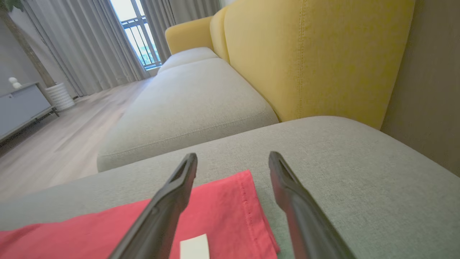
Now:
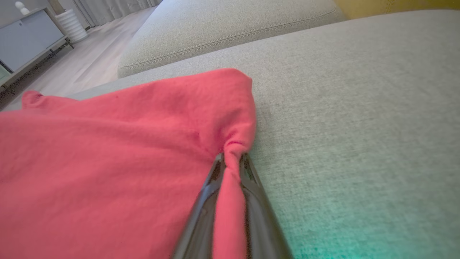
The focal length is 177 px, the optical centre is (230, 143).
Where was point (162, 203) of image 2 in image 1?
out of view
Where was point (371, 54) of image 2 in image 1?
[255, 170]
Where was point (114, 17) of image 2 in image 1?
[102, 88]
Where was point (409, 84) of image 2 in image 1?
[265, 197]
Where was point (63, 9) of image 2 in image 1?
[54, 82]
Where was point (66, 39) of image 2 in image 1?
[52, 108]
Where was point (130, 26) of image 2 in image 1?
[116, 97]
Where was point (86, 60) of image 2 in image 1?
[69, 129]
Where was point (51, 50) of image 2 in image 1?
[36, 118]
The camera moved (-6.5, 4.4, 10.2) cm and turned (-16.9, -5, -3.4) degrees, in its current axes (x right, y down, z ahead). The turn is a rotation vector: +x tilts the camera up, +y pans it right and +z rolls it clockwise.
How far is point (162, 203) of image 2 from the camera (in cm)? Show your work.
Same point in image 1: out of view, so can't triangulate
Estimated depth ≈ 8.4 cm
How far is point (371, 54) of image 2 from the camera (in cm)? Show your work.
Same point in image 1: (255, 170)
Lens distortion: small
Without the rotation = (255, 170) rotated by (16.9, 5, 3.4) degrees = (271, 119)
Disparity in x = 271 − 371 = -100 px
Pixels from centre = 271 − 230 = 41 px
Depth = (focal length × move right − pixels from centre × move ahead) / disparity = (177 × (-6.5) − 41 × 10.2) / (-100) = (-1150.5 − 418.2) / (-100) = -1568.7 / (-100) = 15.7 cm
